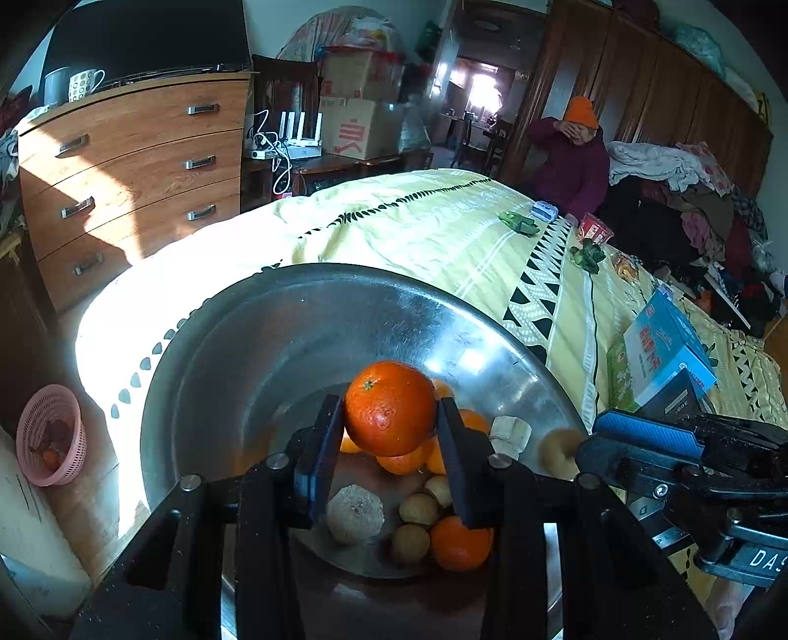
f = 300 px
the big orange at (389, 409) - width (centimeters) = 3.4
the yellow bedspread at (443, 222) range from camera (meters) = 0.601
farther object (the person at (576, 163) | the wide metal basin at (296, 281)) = person
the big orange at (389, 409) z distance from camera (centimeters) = 10.5
